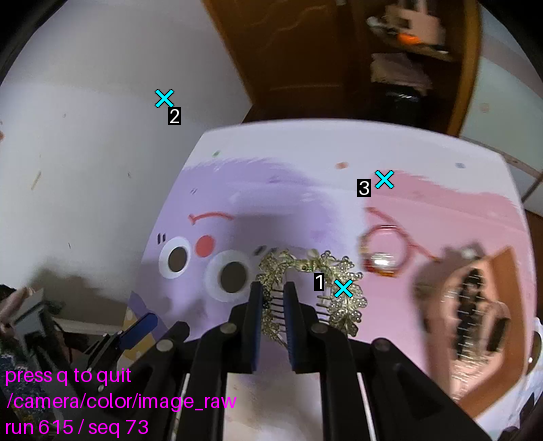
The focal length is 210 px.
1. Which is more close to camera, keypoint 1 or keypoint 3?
Keypoint 1
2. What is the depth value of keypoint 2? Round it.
About 0.74 meters
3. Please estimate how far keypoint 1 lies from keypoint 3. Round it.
About 0.19 meters
